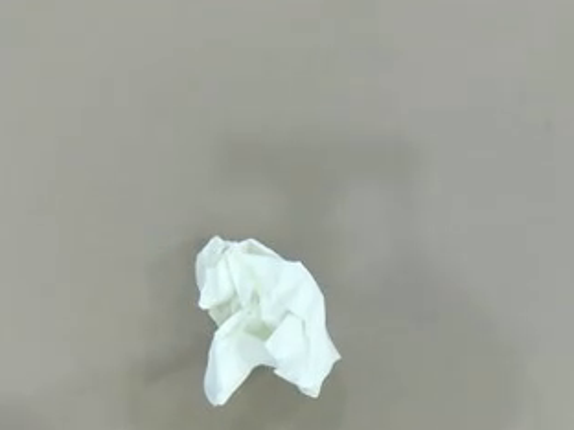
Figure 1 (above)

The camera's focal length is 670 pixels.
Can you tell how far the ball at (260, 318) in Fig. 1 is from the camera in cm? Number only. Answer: 23.6
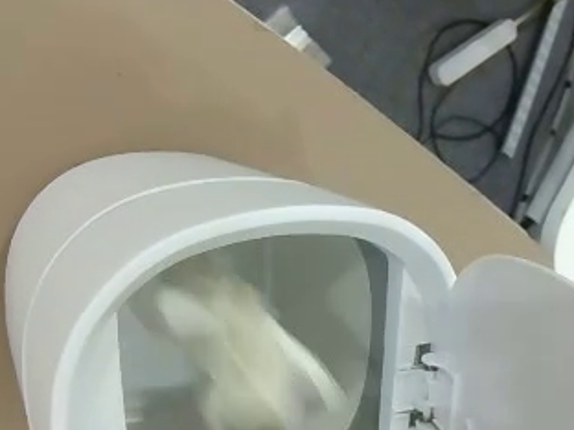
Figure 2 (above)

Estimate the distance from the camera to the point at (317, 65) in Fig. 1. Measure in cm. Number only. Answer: 27.3
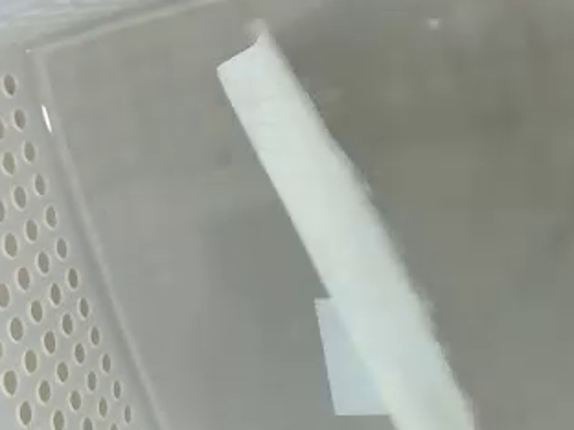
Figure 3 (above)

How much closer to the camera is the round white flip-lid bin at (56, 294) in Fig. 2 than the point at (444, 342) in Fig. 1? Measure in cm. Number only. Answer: 9.4
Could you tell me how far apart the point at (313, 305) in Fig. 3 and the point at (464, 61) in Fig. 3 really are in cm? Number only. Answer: 9.6
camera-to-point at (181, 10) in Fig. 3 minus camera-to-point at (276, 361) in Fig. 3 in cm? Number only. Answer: -3.8
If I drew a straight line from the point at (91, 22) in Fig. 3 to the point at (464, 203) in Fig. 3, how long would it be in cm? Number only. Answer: 13.2
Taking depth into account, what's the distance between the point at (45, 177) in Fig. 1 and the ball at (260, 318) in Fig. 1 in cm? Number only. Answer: 11.4
